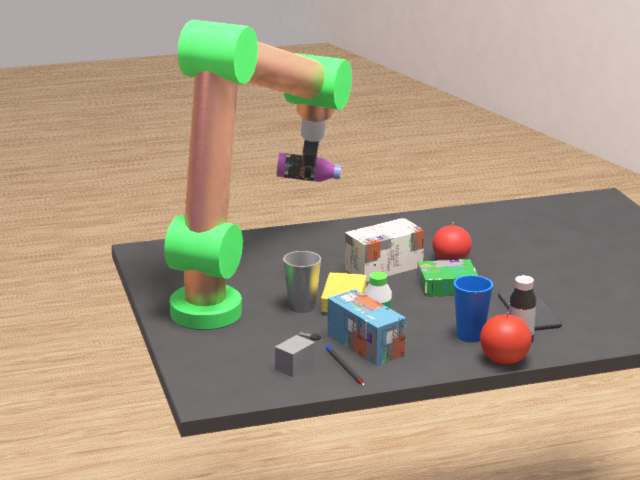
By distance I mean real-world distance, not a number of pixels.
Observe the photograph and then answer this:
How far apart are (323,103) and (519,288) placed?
1.830 ft

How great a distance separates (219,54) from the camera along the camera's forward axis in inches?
89.16

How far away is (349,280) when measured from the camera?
2.486 metres

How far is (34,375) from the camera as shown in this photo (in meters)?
3.894

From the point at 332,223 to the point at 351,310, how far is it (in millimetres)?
539

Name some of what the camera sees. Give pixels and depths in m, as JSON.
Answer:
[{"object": "box", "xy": [366, 327], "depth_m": 2.267}, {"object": "block", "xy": [294, 356], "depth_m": 2.224}]

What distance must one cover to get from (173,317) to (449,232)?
1.838 feet

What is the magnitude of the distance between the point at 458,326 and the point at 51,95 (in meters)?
4.196

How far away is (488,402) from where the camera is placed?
12.369 ft

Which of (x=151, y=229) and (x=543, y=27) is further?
(x=543, y=27)

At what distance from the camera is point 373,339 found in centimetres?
225.9

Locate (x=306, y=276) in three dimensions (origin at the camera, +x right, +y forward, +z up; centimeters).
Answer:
(-2.4, 240.9, -6.4)

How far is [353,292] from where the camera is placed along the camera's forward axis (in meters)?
2.358

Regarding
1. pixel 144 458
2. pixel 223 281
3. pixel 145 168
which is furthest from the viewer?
pixel 145 168

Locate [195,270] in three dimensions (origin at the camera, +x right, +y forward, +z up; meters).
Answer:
(-0.213, 2.366, -0.052)

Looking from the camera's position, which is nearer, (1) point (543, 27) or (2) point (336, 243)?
(2) point (336, 243)

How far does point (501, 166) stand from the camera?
17.773 ft

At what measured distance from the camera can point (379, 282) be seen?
2.345 meters
